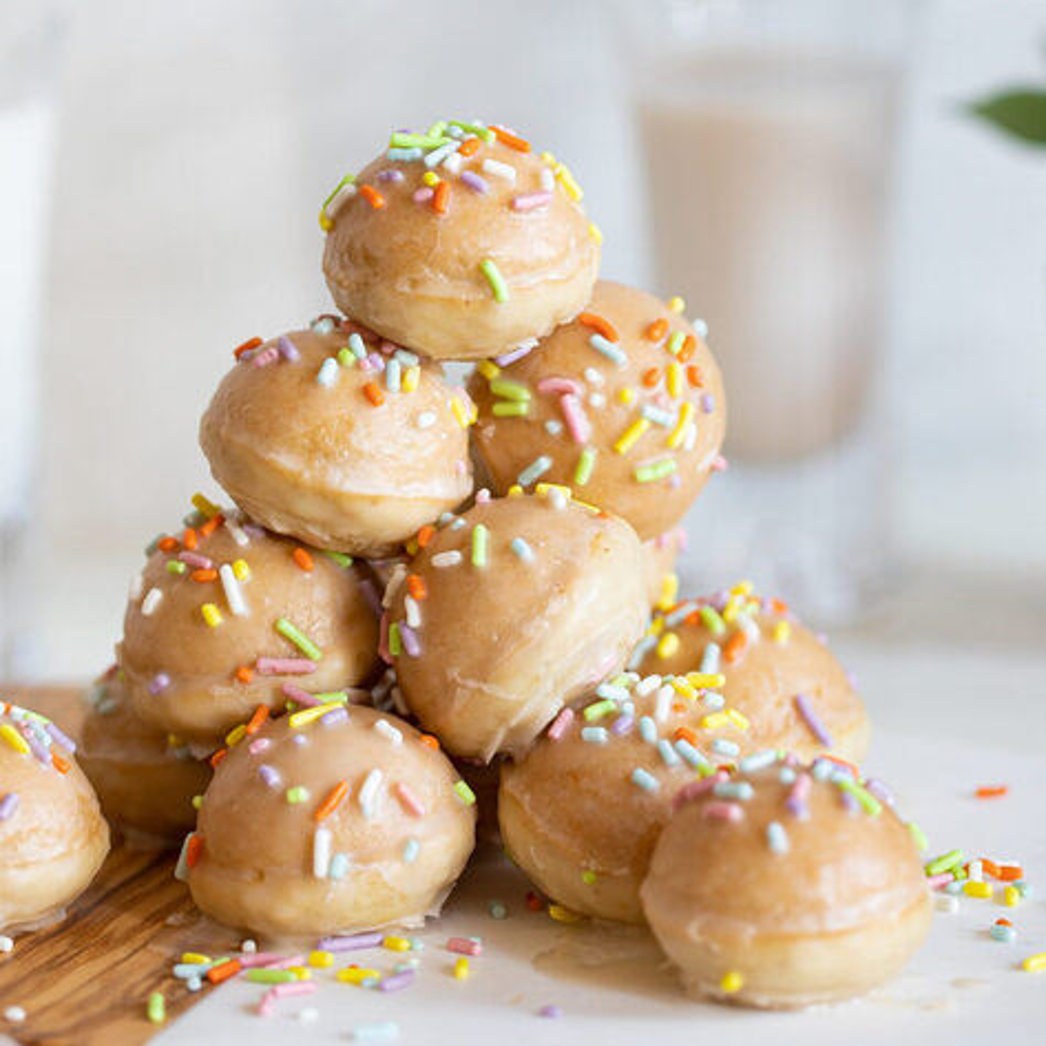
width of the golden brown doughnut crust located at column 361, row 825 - 4.0 centimeters
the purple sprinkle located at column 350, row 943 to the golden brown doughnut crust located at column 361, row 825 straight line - 1.6 centimeters
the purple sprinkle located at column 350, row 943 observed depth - 39.5 centimeters
